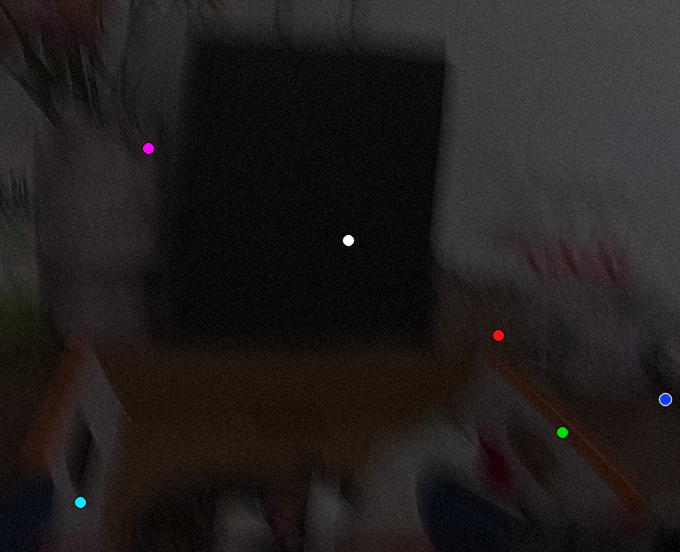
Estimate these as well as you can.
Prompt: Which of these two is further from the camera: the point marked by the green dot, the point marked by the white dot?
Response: The point marked by the white dot

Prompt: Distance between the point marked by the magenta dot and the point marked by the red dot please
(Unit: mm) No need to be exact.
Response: ~407 mm

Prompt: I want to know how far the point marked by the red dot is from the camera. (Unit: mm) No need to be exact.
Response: ~603 mm

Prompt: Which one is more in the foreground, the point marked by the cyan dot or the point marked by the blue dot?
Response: The point marked by the cyan dot

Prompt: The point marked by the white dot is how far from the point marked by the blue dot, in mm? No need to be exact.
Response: ~418 mm

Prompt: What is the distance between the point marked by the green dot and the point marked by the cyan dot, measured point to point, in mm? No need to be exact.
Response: ~304 mm

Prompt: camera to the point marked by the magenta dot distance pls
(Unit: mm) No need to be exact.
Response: ~514 mm

